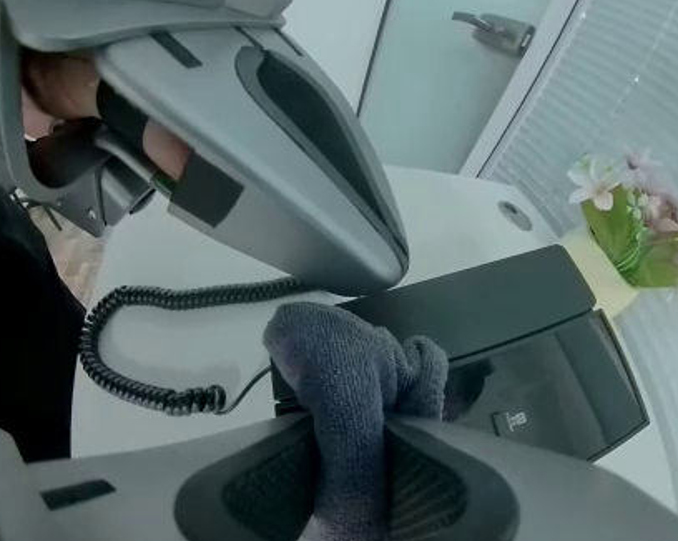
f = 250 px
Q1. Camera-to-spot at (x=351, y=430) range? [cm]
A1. 8 cm

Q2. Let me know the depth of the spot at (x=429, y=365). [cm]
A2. 10 cm

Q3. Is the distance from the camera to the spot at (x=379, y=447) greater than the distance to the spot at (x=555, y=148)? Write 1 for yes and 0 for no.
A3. 0

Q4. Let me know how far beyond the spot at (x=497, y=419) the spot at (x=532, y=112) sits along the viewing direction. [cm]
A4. 29 cm

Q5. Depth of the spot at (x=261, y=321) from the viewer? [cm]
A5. 17 cm

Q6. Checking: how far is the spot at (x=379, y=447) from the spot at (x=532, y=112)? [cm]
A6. 62 cm

